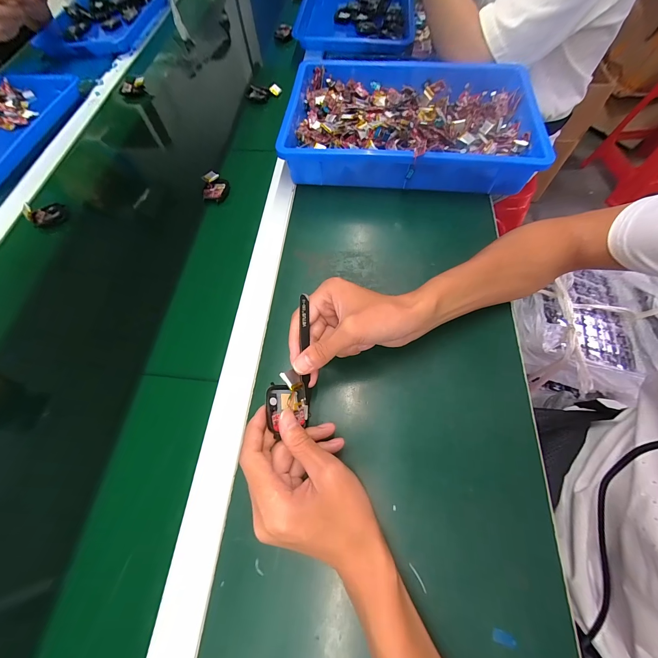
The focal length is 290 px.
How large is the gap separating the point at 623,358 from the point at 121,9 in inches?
57.99

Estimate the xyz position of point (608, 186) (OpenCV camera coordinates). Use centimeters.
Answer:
(128.8, -65.4, 131.5)

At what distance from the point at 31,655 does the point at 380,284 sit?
80.4cm

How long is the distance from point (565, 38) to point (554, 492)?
0.734 metres

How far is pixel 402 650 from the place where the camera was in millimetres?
186

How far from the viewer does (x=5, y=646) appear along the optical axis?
0.447 metres

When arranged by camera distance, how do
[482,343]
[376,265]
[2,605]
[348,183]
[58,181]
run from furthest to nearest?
[58,181], [2,605], [348,183], [376,265], [482,343]

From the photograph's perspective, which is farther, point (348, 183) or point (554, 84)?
point (554, 84)

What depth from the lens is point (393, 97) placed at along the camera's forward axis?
44.5 centimetres

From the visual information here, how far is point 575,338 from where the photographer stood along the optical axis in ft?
1.937

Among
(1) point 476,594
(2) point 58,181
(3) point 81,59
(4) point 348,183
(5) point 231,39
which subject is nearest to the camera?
(1) point 476,594

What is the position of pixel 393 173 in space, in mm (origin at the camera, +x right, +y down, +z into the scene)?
(91, -221, 405)

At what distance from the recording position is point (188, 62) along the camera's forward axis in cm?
96.1

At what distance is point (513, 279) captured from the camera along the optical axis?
31.4 cm

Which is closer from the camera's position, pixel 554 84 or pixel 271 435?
pixel 271 435

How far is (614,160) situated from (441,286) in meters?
1.858

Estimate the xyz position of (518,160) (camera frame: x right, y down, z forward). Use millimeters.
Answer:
(244, -217, 367)

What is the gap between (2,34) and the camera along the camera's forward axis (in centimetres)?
57.1

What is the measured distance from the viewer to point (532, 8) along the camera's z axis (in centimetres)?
43.3

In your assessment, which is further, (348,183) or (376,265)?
(348,183)

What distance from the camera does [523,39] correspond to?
18.25 inches

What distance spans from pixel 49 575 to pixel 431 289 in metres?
0.908

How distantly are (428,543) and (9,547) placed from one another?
0.820 meters
